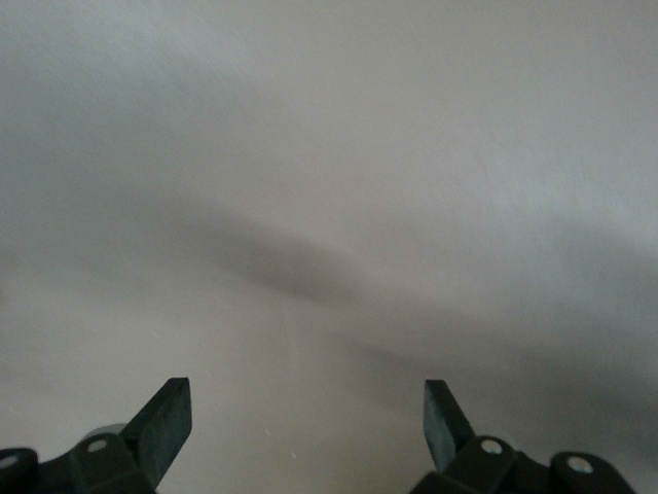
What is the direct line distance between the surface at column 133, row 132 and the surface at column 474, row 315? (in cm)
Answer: 23.0 centimetres
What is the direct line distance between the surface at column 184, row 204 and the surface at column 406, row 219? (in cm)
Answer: 13.1 centimetres
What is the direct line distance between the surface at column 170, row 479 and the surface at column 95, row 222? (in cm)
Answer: 19.1 centimetres
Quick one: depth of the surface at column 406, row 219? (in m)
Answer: 0.233 metres
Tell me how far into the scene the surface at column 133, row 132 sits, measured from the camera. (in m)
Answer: 0.226 metres
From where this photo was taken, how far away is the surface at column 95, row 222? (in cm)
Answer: 24.0 centimetres
